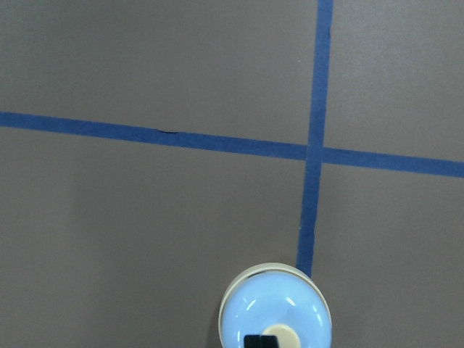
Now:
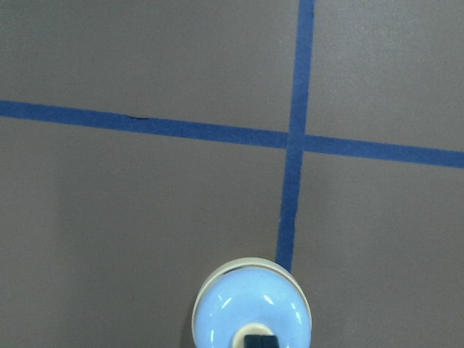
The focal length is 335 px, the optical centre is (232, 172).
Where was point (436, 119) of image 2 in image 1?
[448, 132]
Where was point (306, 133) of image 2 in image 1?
[324, 145]
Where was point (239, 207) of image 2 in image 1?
[262, 215]
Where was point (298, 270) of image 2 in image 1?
[318, 274]
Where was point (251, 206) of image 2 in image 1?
[272, 214]
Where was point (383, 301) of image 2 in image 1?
[399, 306]
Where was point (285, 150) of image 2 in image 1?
[304, 161]
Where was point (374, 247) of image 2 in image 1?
[390, 254]
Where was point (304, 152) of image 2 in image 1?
[323, 164]
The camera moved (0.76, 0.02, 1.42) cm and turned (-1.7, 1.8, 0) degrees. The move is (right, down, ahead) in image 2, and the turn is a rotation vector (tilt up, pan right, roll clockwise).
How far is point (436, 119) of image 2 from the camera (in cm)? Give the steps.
In image 1: (448, 132)
Lens distortion: small
Without the rotation = (448, 132) rotated by (1.7, -1.8, 0) degrees = (434, 123)
Parallax in y = 123 - 119 = 4 px, too small to triangulate
Depth by eye ≈ 19.8 cm
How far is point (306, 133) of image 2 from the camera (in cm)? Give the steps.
In image 1: (324, 145)
Lens distortion: small
Without the rotation = (324, 145) rotated by (1.7, -1.8, 0) degrees = (313, 135)
Parallax in x = 313 - 306 = 7 px, too small to triangulate
Depth by eye ≈ 19.8 cm
